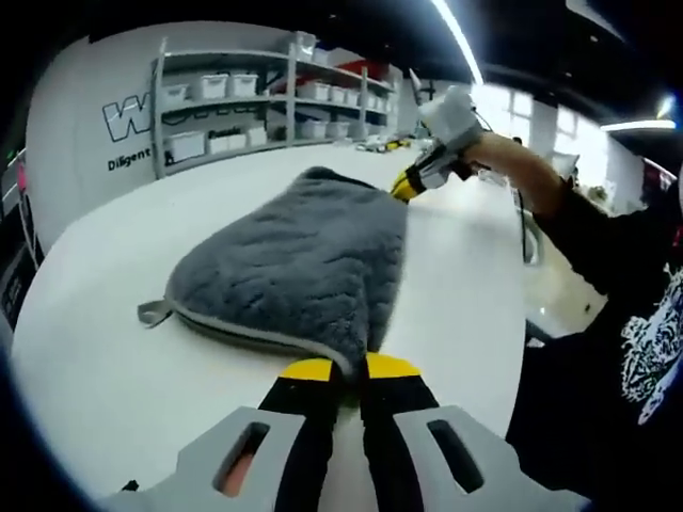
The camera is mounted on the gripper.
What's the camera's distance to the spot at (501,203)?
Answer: It's 47.3 cm away.
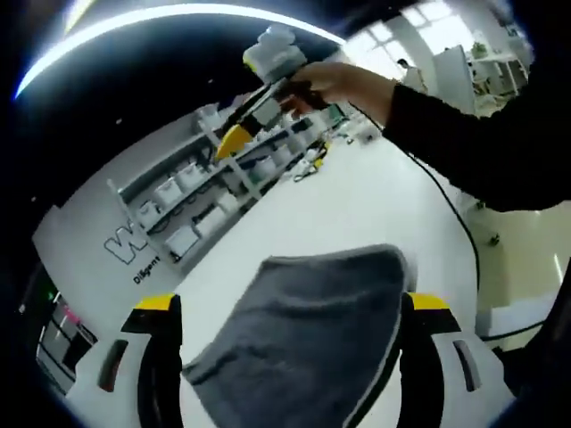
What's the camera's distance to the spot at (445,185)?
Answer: It's 27.4 cm away.
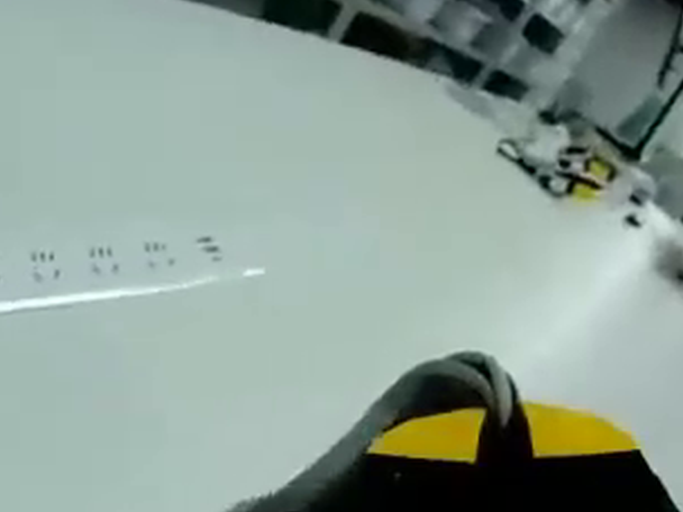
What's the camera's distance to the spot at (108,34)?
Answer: It's 50.6 cm away.
